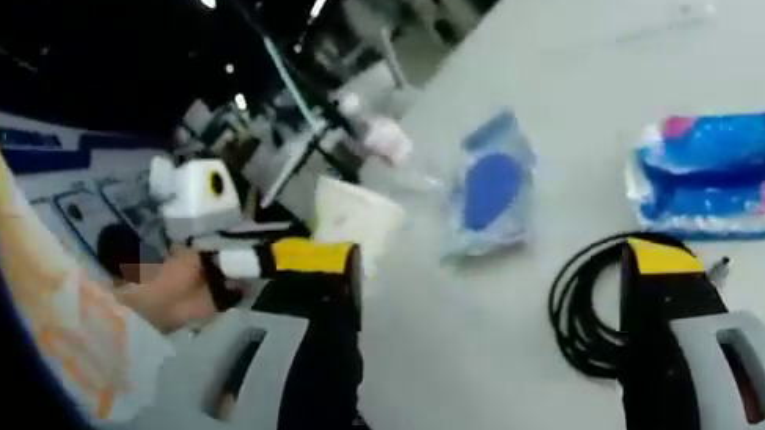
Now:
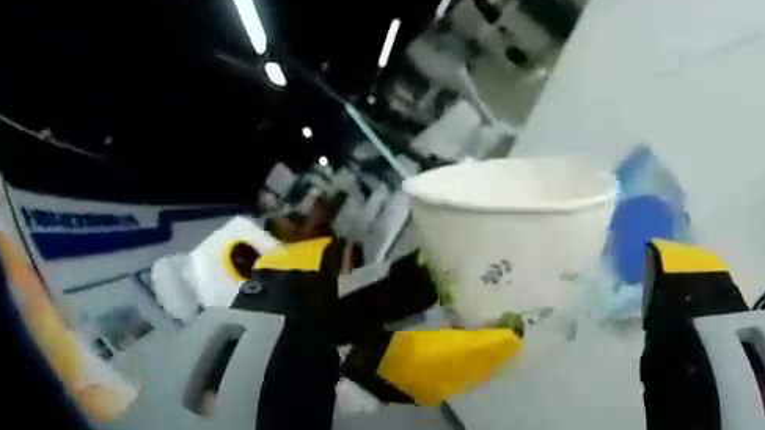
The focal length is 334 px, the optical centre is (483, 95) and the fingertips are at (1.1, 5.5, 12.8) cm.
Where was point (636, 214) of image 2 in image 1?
[491, 169]
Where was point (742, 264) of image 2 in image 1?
[568, 224]
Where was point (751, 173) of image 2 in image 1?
[596, 148]
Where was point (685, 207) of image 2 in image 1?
[532, 168]
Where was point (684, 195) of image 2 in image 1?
[533, 157]
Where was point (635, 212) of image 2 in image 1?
[490, 168]
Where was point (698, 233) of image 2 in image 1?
[539, 193]
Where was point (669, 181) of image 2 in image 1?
[524, 144]
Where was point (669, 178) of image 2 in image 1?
[524, 141]
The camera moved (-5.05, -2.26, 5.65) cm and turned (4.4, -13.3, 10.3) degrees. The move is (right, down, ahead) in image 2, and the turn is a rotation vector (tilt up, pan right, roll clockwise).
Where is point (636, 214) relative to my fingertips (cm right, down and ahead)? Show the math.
In image 1: (491, 169)
Lens distortion: too large to triangulate
Depth ≈ 32.5 cm
Right of the camera ≈ 17.0 cm
Down from the camera ≈ 13.2 cm
From the fingertips = (right, down, depth) - fingertips = (17.0, 13.2, 32.5) - (1.1, 5.5, 12.8) = (15.9, 7.7, 19.7) cm
Would the fingertips close on that exact spot? no
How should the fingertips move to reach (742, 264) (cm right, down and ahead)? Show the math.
In image 1: (568, 224)
Lens distortion: too large to triangulate
Depth ≈ 18.0 cm
Right of the camera ≈ 20.7 cm
Down from the camera ≈ 13.6 cm
From the fingertips = (right, down, depth) - fingertips = (20.7, 13.6, 18.0) - (1.1, 5.5, 12.8) = (19.6, 8.1, 5.2) cm
Would the fingertips close on that exact spot? no
